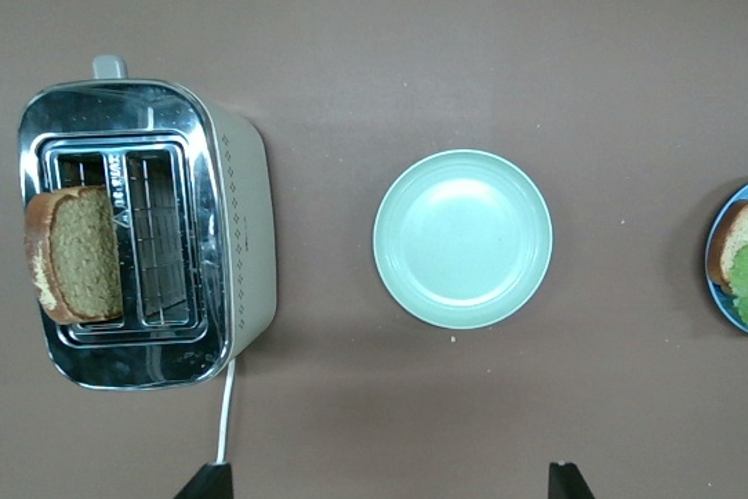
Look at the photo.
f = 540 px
distance from fingertips to the toaster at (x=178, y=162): 34 cm
the bread at (x=71, y=248) left-right relation to gripper: left
the bread at (x=71, y=248) forward separation from the jaw tips along the approach axis: 24 cm
